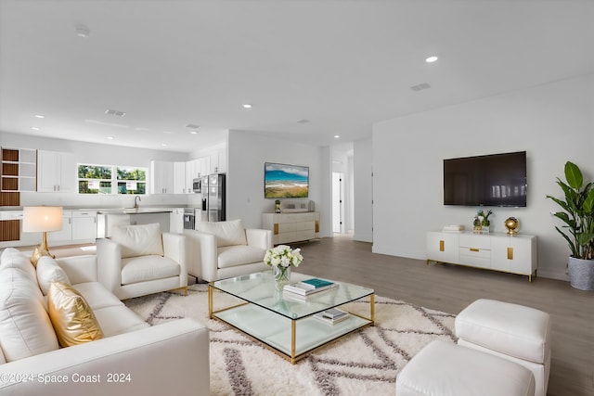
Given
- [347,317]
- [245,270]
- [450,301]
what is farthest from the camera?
[245,270]

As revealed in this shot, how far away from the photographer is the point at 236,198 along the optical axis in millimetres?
6805

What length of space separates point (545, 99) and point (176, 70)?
4.96m

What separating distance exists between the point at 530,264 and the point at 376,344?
9.89 ft

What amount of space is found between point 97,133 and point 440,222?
7510mm

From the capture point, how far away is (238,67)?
142 inches

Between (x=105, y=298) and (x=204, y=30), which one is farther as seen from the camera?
(x=204, y=30)

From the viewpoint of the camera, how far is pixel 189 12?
2.54m

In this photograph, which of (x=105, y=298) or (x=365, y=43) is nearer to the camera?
(x=105, y=298)

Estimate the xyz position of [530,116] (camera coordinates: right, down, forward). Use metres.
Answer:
(3.35, -1.17, 4.34)

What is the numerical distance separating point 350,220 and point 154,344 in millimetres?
9442

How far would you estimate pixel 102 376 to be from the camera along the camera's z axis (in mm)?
1043

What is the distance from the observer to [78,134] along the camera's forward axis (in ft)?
22.9

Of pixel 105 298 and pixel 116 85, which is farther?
pixel 116 85

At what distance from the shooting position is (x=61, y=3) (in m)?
2.39

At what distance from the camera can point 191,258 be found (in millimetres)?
3832

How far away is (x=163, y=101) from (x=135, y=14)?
93.8 inches

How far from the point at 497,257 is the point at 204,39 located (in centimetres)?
467

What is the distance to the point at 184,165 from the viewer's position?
9484mm

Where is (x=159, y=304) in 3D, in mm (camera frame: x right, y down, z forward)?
(-1449, 1122, 3176)

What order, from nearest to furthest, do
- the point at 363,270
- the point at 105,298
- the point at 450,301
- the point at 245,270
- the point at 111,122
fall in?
the point at 105,298
the point at 450,301
the point at 245,270
the point at 363,270
the point at 111,122

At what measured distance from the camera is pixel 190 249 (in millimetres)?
3838

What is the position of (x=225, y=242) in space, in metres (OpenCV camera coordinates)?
(-0.99, 0.62, 4.18)
